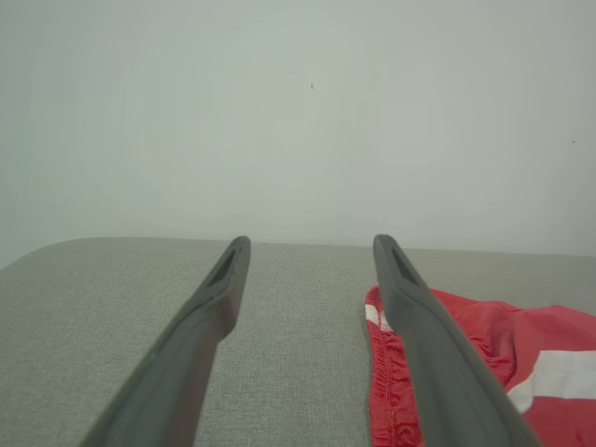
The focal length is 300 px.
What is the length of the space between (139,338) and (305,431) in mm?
171

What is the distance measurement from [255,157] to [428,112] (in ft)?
1.12

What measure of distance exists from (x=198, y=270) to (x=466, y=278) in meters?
0.36

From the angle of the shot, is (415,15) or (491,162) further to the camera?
(491,162)

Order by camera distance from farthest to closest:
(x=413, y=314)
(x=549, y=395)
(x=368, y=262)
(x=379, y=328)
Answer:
(x=368, y=262) → (x=379, y=328) → (x=549, y=395) → (x=413, y=314)

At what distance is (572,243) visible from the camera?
0.69 m

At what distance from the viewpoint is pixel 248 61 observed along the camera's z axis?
1.749 ft

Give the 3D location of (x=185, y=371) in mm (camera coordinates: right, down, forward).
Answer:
(-25, 32, 64)

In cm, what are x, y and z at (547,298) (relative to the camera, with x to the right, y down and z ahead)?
(32.6, 9.8, 36.8)

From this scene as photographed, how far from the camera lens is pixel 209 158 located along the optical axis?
587mm

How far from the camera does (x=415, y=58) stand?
21.23 inches

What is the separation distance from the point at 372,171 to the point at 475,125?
22.0cm

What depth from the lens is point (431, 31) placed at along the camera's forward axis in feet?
1.72

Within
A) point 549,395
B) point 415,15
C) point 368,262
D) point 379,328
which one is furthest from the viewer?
point 415,15

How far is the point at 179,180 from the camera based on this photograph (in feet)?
1.96

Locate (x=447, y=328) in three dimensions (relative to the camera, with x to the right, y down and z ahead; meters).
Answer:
(0.035, 0.025, 0.068)

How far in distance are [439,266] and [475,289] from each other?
0.219ft

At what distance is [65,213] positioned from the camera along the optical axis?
61.0 centimetres

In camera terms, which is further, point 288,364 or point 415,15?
point 415,15

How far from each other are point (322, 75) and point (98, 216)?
1.708 feet

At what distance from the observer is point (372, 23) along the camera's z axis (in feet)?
1.70

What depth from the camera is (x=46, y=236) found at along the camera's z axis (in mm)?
624

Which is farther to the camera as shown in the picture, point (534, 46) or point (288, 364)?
point (534, 46)
